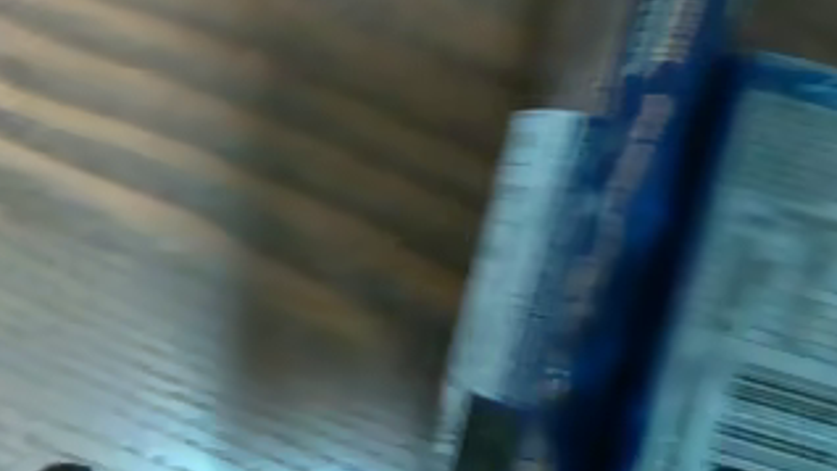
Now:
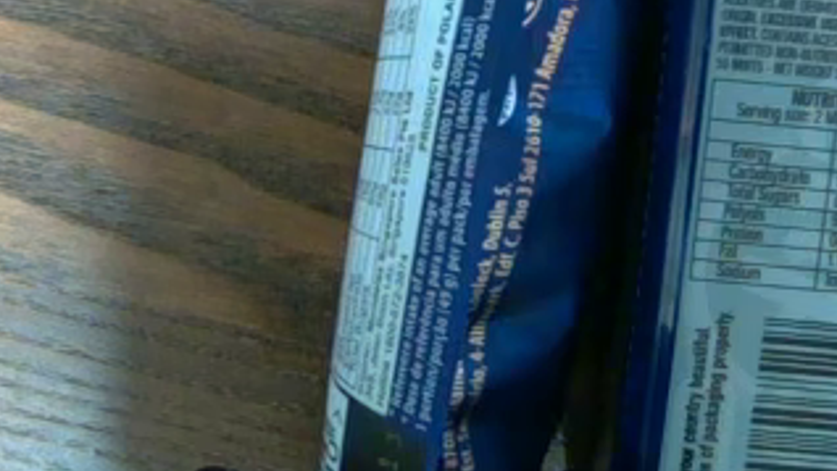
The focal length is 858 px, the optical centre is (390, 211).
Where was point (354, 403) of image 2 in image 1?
[471, 394]
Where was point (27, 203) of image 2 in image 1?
[232, 238]
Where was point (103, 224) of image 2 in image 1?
[285, 259]
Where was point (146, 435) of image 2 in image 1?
[294, 417]
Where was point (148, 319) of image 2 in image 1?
[308, 331]
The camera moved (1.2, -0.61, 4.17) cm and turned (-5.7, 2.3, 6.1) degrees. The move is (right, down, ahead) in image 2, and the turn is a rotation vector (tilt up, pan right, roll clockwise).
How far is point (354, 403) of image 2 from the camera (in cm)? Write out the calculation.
Same point in image 1: (471, 394)
Lens distortion: small
With the camera's turn undone = (471, 394) rotated by (5.7, -2.3, -6.1) degrees = (450, 298)
Parallax in y = 298 - 403 = -105 px
Pixels from centre = 298 - 211 = 87 px
Depth = (focal length * move down - pixels from centre * move ahead) / parallax = (858 * (-0.61) - 87 * 4.17) / (-105) = (-523.38 - 362.79) / (-105) = -886.17 / (-105) = 8.4 cm
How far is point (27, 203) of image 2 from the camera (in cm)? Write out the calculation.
Same point in image 1: (232, 238)
Lens distortion: small
With the camera's turn undone = (232, 238) rotated by (5.7, -2.3, -6.1) degrees = (195, 171)
Parallax in x = 195 - 27 = 168 px
Pixels from centre = 195 - 390 = -195 px
Depth = (focal length * move right - pixels from centre * move ahead) / parallax = (858 * 1.2 - (-195) * 4.17) / 168 = (1029.6 - (-813.15)) / 168 = 1842.75 / 168 = 11.0 cm
